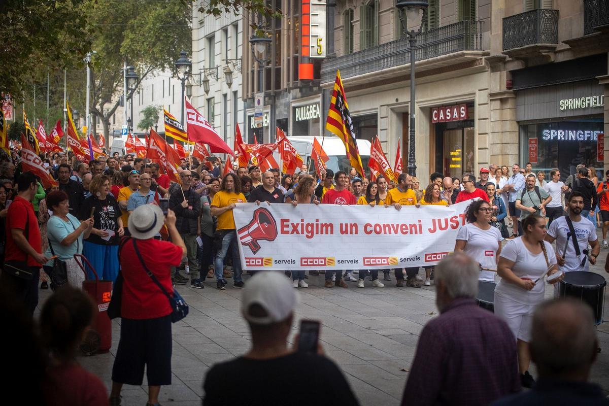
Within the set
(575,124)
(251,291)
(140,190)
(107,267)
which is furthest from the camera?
(575,124)

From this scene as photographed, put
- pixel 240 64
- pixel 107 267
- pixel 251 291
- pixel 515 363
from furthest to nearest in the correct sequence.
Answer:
pixel 240 64 → pixel 107 267 → pixel 515 363 → pixel 251 291

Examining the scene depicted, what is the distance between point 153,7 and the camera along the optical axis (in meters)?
58.0

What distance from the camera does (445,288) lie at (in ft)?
13.8

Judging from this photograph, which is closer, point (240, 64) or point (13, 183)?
point (13, 183)

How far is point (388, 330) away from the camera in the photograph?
9.64 metres

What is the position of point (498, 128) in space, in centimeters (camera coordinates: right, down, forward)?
(604, -233, 2611)

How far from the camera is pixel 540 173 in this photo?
21.8 m

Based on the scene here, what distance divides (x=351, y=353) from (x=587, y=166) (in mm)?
17079

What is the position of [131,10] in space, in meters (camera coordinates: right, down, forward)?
(-12.19, -13.55, 59.03)

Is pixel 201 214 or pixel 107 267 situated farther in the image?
pixel 201 214

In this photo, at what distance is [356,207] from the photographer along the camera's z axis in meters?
13.1

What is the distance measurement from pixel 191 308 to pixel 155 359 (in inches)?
191

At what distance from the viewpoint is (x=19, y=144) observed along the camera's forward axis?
136ft

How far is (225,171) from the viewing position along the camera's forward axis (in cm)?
1883

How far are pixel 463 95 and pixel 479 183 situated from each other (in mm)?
10028

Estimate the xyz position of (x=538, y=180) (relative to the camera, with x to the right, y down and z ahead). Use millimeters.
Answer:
(6274, -605, 22422)

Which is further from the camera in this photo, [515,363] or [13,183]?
[13,183]

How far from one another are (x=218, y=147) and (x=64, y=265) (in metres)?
7.89

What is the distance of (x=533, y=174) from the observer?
62.1 ft

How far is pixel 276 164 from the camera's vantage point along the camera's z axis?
22.2m

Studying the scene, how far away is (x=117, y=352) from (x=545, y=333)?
4084 mm

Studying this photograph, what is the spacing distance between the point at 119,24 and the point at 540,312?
196 feet
